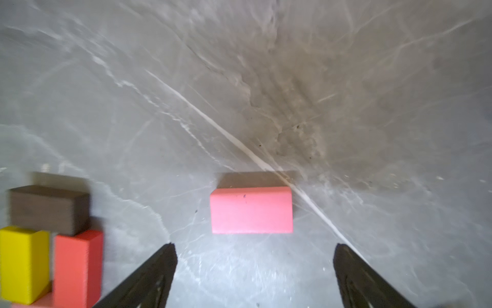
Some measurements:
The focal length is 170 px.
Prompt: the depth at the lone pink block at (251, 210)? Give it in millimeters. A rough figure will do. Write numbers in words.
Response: one hundred twenty-four millimetres

